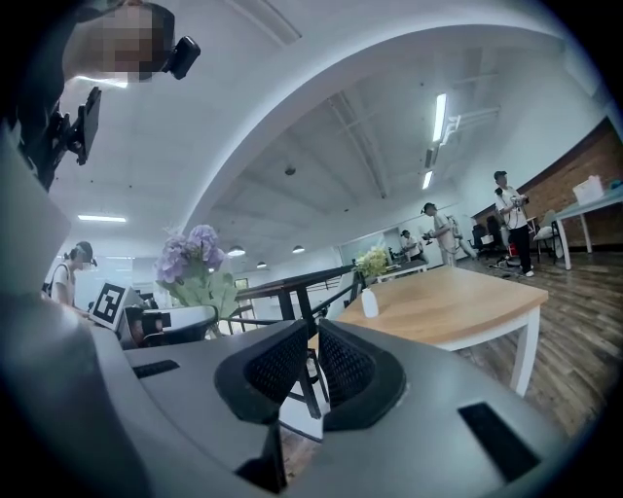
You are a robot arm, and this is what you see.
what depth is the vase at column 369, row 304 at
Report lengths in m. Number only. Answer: 0.590
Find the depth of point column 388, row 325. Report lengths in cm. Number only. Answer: 46.7
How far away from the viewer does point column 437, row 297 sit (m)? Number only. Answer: 0.522
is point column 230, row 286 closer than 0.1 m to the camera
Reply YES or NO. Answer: NO
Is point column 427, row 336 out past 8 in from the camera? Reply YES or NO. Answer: YES
